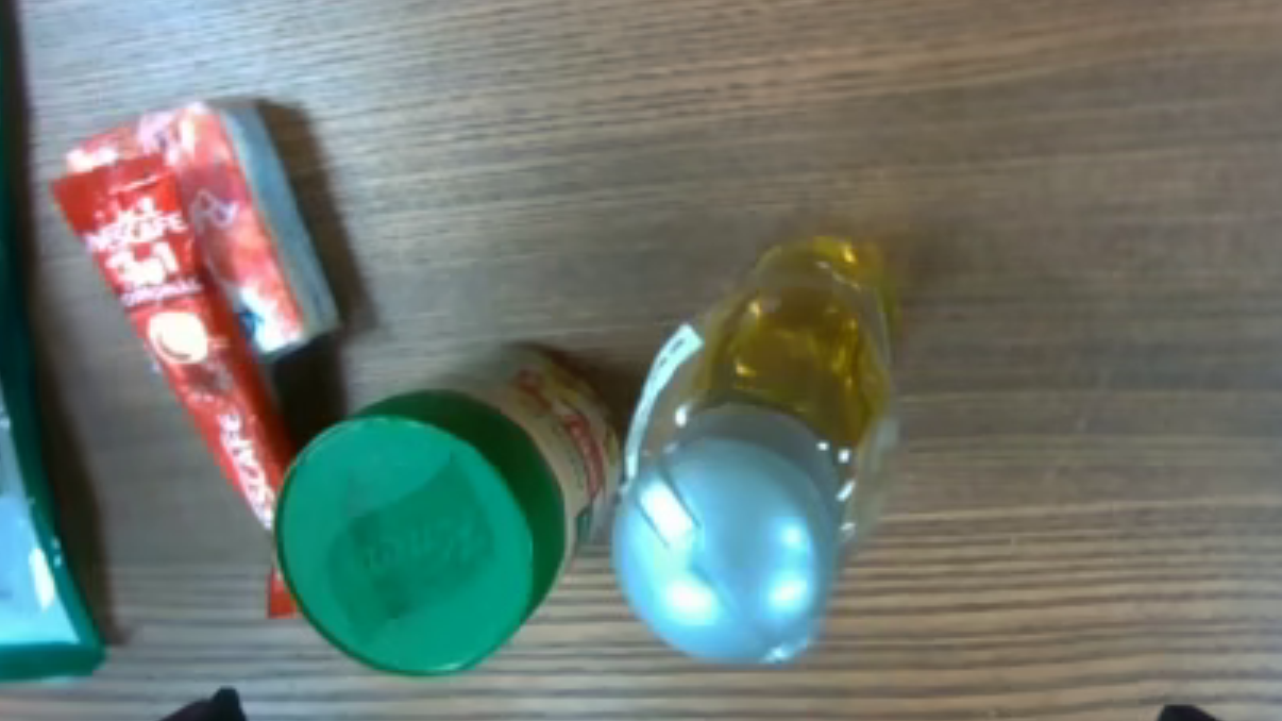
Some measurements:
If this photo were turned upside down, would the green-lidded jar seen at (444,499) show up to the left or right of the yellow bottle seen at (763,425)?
Right
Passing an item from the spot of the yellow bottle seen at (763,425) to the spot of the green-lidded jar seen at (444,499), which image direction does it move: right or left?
Left
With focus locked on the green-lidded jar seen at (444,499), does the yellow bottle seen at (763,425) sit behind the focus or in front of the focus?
In front of the focus
